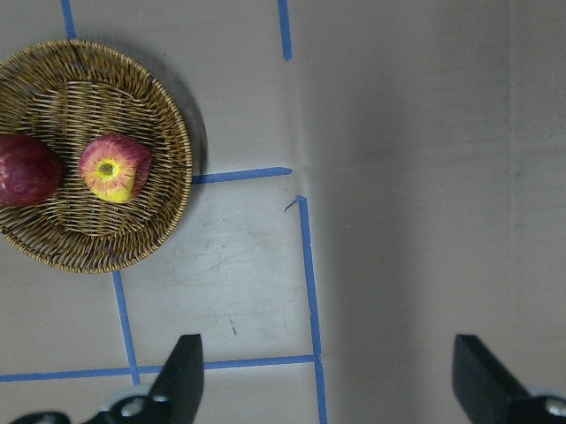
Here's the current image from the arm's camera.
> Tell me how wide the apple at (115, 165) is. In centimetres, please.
6.7 centimetres.
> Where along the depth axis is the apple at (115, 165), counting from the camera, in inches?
16.3 inches.
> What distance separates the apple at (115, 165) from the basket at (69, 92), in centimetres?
12.5 centimetres.
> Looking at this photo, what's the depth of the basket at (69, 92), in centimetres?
46.4 centimetres.
